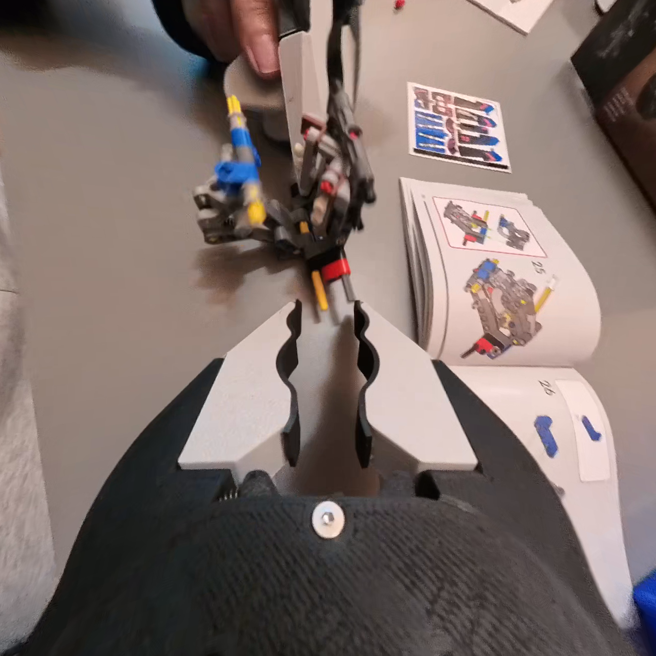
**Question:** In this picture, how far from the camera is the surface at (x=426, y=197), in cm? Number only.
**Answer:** 19

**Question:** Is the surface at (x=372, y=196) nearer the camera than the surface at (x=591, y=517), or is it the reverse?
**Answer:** surface at (x=372, y=196)

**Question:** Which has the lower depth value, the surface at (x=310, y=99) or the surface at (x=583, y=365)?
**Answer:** surface at (x=310, y=99)

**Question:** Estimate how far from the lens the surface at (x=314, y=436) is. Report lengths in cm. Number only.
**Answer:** 14

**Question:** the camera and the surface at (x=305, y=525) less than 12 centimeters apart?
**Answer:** yes

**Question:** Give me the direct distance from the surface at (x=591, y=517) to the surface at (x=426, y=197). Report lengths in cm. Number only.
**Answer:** 21

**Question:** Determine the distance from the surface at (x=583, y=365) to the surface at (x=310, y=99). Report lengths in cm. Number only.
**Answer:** 22

